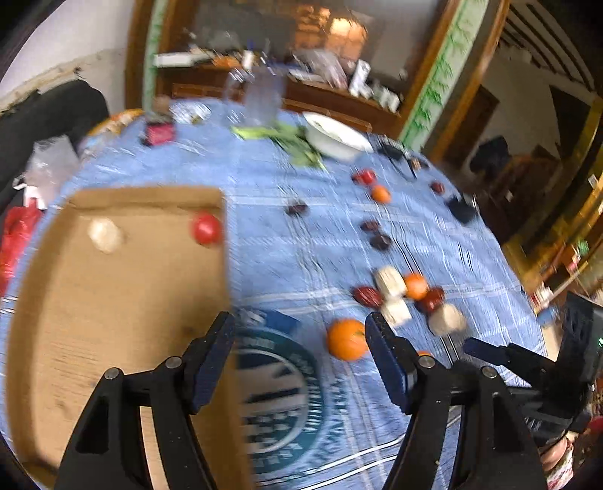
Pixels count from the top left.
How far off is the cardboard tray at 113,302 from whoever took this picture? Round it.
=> Roughly 15 cm from the viewpoint.
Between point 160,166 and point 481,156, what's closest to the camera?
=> Pretty sure it's point 160,166.
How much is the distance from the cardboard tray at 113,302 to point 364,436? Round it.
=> Roughly 24 cm.
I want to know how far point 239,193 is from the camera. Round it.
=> Somewhere near 29 cm.
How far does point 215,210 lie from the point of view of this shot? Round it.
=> Its depth is about 24 cm.
